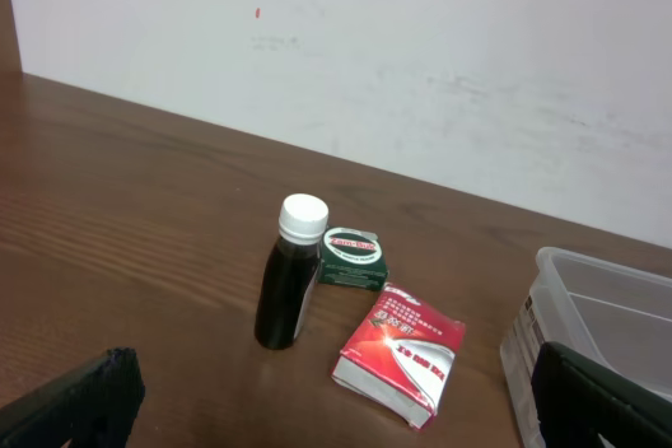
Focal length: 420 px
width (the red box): 6.6 cm.
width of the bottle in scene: 3.4 cm.
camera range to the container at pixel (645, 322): 31.4 cm.
